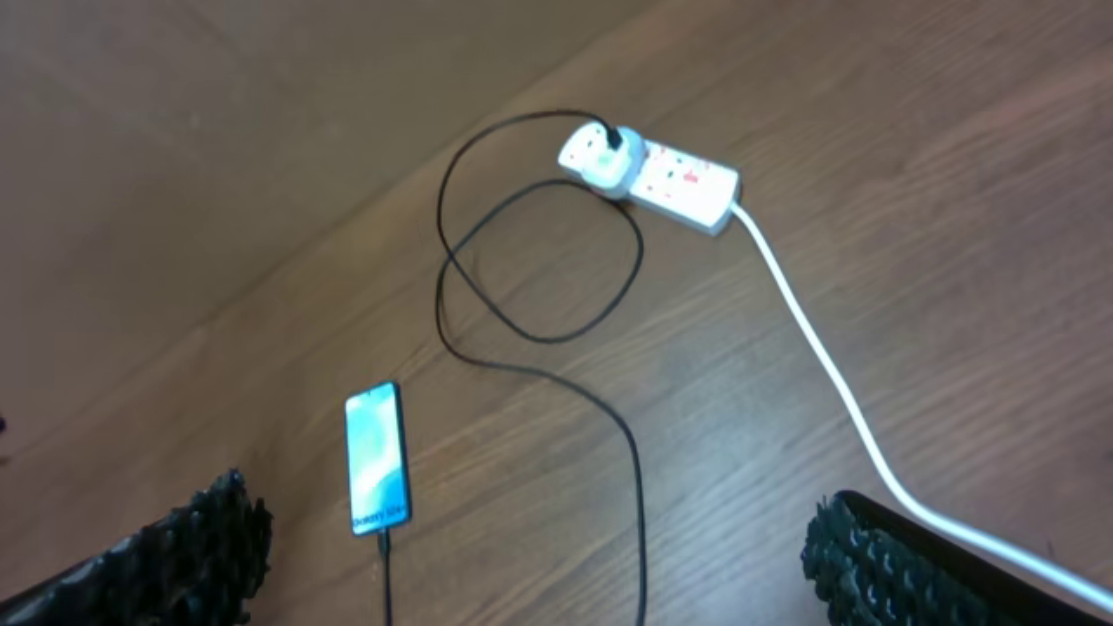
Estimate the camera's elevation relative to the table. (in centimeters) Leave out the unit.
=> 51.9
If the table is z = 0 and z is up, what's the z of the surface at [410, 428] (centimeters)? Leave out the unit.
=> 0.0
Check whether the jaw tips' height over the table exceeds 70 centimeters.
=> no
